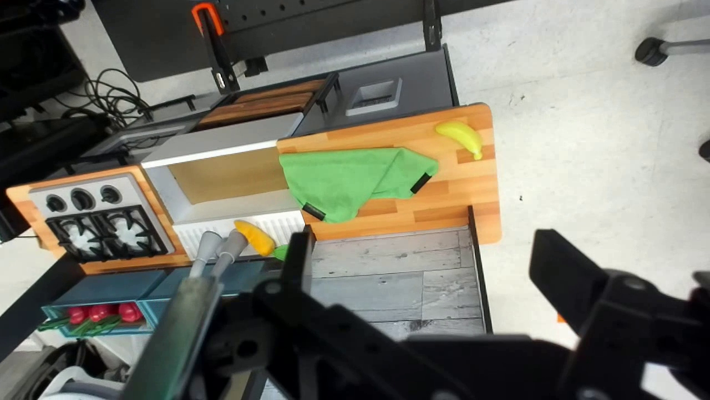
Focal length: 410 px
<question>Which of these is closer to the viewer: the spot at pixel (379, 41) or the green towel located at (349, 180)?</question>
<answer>The green towel located at (349, 180).</answer>
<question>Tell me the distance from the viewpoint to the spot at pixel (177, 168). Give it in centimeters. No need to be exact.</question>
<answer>98cm.</answer>
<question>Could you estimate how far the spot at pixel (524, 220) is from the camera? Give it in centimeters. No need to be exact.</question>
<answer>145cm.</answer>
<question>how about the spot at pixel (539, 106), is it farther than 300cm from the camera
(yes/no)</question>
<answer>No.</answer>
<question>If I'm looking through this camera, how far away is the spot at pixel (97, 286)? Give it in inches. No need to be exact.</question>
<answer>41in.</answer>
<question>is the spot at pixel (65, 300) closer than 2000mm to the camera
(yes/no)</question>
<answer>Yes.</answer>
